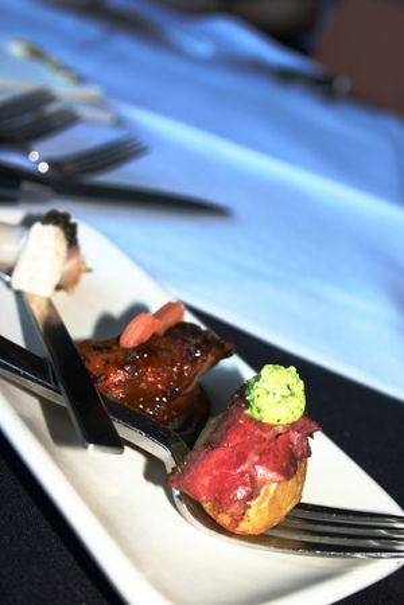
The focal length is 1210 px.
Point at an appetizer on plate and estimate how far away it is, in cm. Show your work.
Pixel: (252, 455)
Edges: (218, 523), (294, 367)
Apparent size = sqrt((294 - 218)^2 + (523 - 367)^2) = 174 px
Real size: about 5.1 cm
Distance = focal length * real size / apparent size = 1210 * 5.1 / 174 = 35.5 cm
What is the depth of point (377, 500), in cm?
38.2
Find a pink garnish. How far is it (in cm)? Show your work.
Pixel: (151, 324)
Edges: (120, 342), (183, 305)
Apparent size = sqrt((183 - 120)^2 + (342 - 305)^2) = 73 px
Real size: about 2.5 cm
Distance = focal length * real size / apparent size = 1210 * 2.5 / 73 = 41.4 cm
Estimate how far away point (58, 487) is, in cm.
33.9
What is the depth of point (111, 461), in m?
0.368
